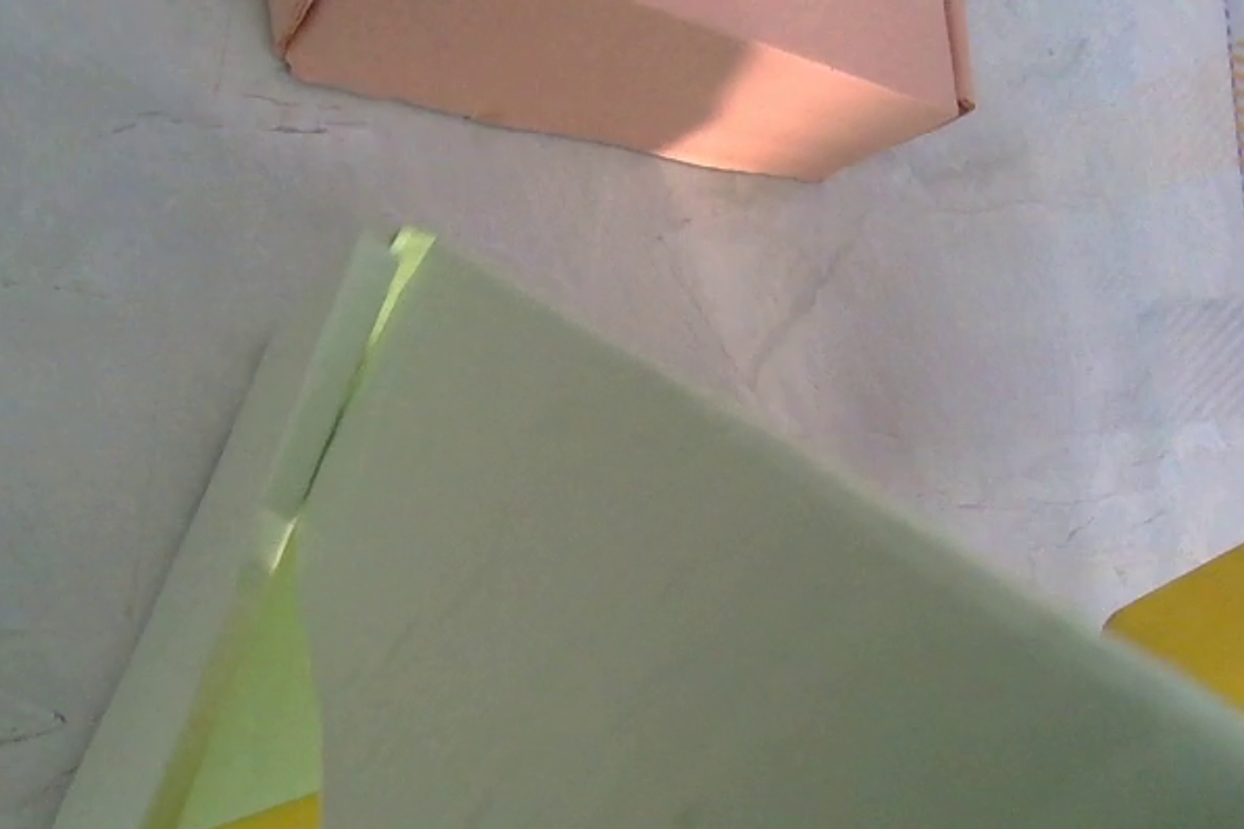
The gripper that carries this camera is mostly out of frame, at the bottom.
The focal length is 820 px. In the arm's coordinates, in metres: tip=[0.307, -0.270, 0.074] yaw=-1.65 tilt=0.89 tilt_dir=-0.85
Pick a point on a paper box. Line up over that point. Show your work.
Paper box: pixel (794, 88)
Where the gripper would land: (379, 755)
Gap right in the picture ≈ 0.065 m
Gap up in the picture ≈ 0.126 m
Picture right, in the arm's axes = (cos(yaw), sin(yaw)) = (cos(-1.65), sin(-1.65)) = (-0.079, -0.997)
Picture up, in the arm's axes = (-sin(yaw), cos(yaw)) = (0.997, -0.079)
Move = gap right × picture right + gap up × picture up = 0.065 × (-0.079, -0.997) + 0.126 × (0.997, -0.079) = (0.120, -0.075) m
Goal = tip + move = (0.307, -0.270) + (0.120, -0.075) = (0.427, -0.345) m
Length of the move = √(0.120² + (-0.075)²) = 0.142 m
Already lined up (within 0.02 m)? 0.142 ≥ 0.02, so no
